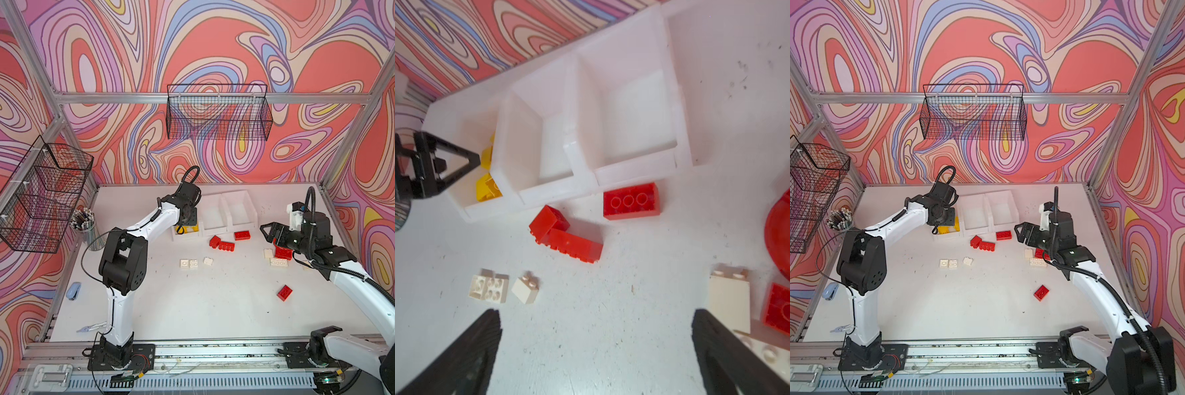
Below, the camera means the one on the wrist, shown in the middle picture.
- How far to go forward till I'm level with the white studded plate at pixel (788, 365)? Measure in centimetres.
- 3.1 cm
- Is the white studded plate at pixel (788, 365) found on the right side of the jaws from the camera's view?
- yes
